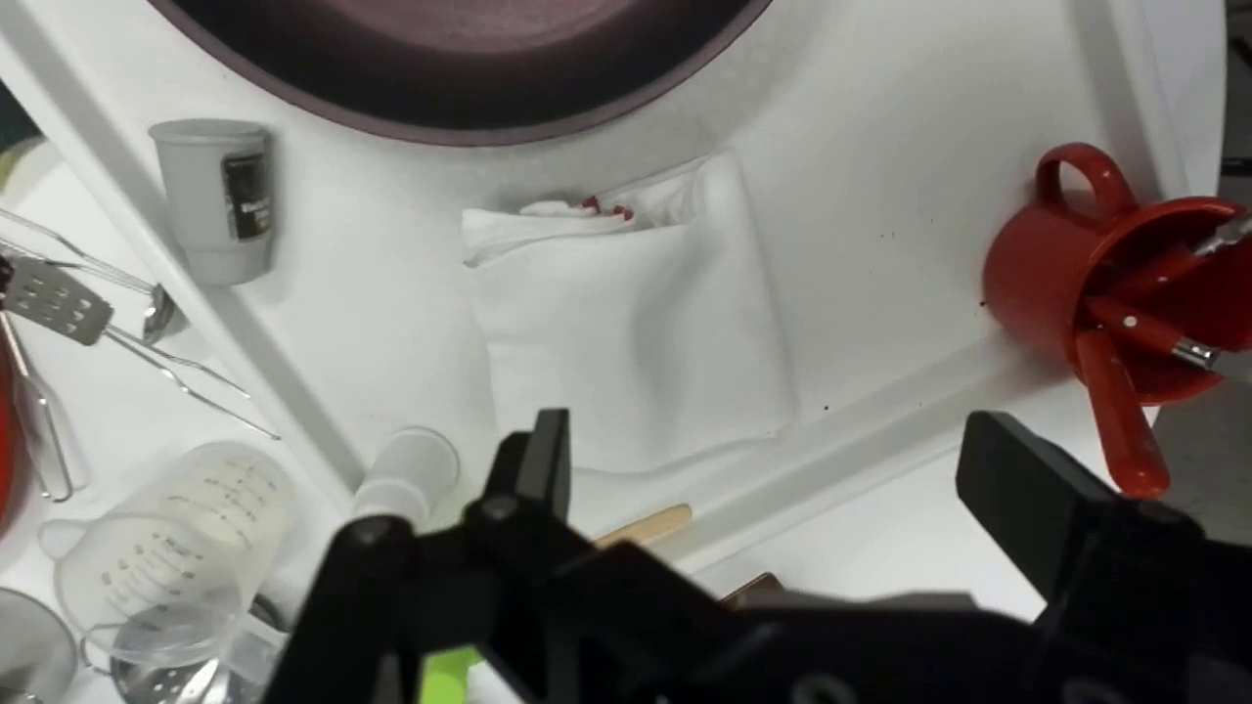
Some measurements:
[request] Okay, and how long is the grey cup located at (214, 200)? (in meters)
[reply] 0.074
